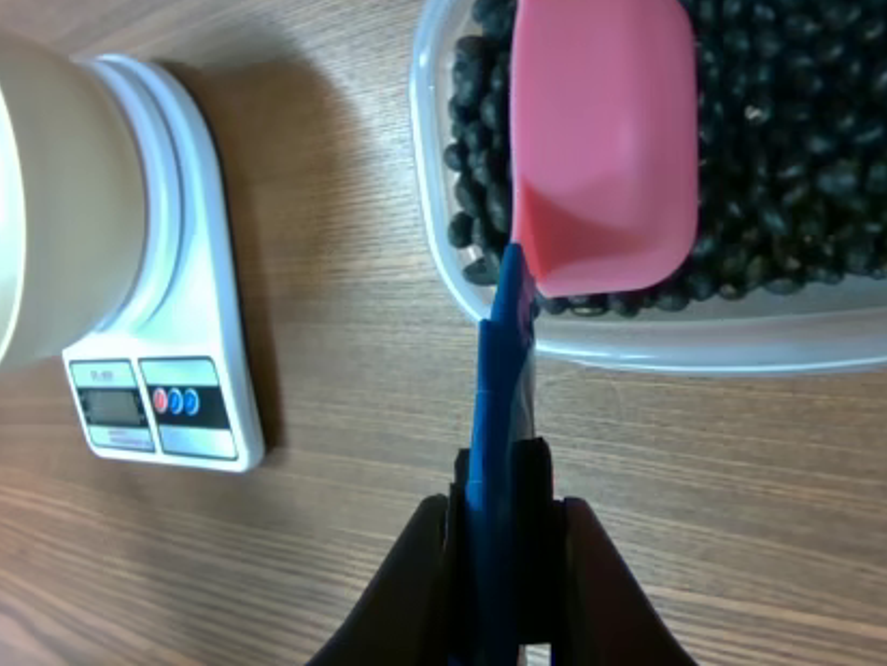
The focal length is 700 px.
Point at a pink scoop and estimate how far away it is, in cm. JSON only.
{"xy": [606, 87], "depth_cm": 13.6}
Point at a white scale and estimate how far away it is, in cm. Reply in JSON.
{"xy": [160, 365], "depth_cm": 36.4}
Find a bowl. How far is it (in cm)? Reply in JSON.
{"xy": [857, 324], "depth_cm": 14.8}
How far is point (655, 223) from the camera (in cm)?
14.0
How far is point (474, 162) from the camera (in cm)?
19.1
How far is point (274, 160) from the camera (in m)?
0.335
